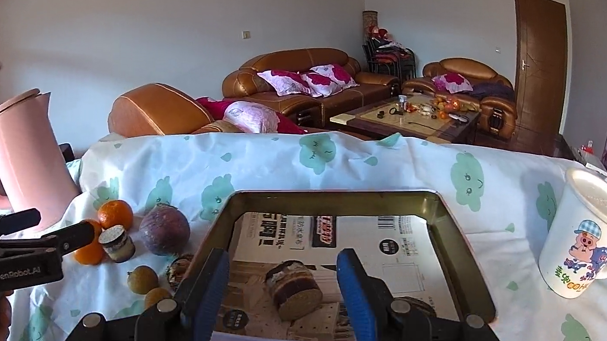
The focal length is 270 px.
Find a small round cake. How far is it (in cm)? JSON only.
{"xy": [295, 292], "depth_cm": 16.0}
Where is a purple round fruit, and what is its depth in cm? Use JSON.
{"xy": [164, 228], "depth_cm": 22.2}
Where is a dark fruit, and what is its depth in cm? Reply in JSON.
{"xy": [142, 279], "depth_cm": 19.5}
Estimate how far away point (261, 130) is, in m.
1.322
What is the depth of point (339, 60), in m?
3.212
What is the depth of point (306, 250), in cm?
23.5
